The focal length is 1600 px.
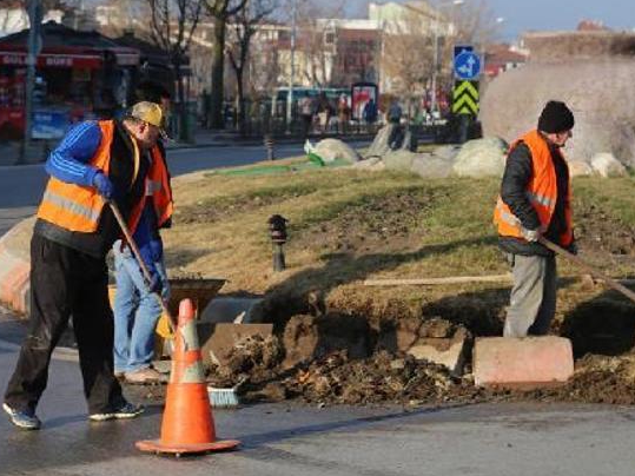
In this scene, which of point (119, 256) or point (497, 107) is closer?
point (119, 256)

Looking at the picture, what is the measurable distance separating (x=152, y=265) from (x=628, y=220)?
5.87m

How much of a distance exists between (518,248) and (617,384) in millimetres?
1107

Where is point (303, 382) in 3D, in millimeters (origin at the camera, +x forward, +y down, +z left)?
(9474, 854, 84)

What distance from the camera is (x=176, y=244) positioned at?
14449 mm

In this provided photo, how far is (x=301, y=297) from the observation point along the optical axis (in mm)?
11420

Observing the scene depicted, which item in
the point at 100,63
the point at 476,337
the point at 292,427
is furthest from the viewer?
the point at 100,63

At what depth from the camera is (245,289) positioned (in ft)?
39.5

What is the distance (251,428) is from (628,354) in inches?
134

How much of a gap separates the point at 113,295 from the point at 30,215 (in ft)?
43.5

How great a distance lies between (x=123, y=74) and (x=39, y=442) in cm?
4125

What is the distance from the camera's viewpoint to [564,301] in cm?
1110

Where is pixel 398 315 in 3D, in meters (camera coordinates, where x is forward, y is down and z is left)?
(10.86, 0.52, -0.55)

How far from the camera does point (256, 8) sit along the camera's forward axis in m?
72.4

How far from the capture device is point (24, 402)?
8.28 metres

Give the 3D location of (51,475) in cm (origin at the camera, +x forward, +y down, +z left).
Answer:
(721, 106, 119)

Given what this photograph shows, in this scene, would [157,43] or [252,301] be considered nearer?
[252,301]

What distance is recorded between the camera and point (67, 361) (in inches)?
418

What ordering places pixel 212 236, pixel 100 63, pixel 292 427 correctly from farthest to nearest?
1. pixel 100 63
2. pixel 212 236
3. pixel 292 427

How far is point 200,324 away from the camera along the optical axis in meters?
10.3

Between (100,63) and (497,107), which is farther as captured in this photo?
(100,63)

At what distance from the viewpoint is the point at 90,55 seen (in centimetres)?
4573

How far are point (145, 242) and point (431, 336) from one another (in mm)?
2094
